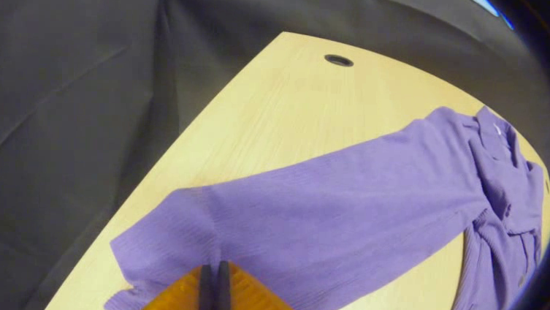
(1) distance camera the spot at pixel (356, 55)
Answer in centimeters. No need to be exact. Leave out the unit.
Solution: 50
(2) Quick sanity check: the spot at pixel (396, 176) more than 44 centimetres out from the camera?
Solution: No.
(3) Depth of the spot at pixel (281, 241) from the viewer? Answer in centimeters. No need to be exact. Leave out the unit.
Solution: 15
(4) At what distance from the camera does the spot at pixel (253, 117) appear? Answer in centimeters. No need to be exact. Leave out the unit.
Solution: 25
